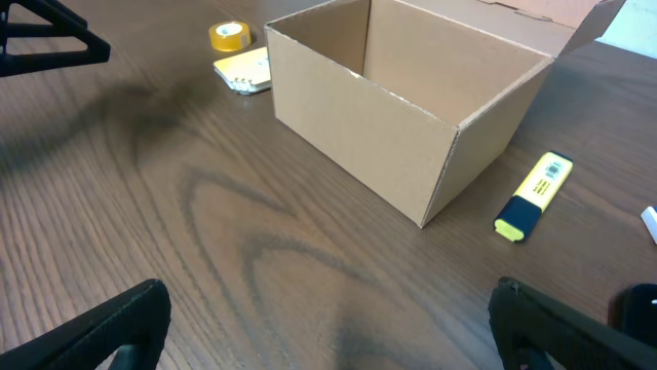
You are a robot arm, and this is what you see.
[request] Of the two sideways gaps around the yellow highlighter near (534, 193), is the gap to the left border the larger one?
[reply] yes
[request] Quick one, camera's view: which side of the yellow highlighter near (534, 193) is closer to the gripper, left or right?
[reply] left
